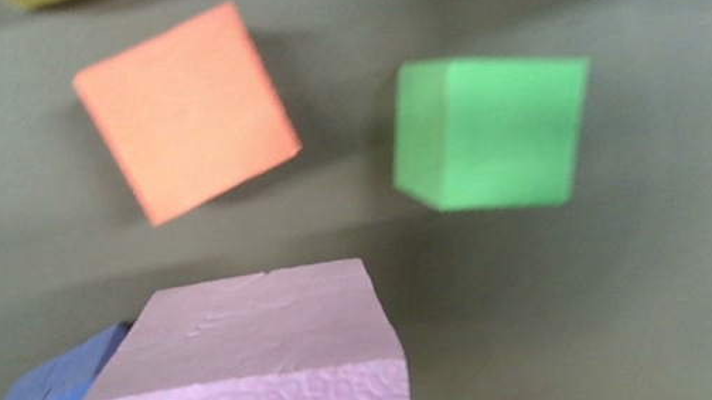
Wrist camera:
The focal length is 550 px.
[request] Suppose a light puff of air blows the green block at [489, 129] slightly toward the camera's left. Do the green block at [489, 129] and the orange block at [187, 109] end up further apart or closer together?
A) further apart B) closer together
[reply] B
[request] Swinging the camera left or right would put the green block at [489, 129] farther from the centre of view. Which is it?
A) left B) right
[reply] A
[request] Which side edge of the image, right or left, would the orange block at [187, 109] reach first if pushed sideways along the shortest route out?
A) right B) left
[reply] B
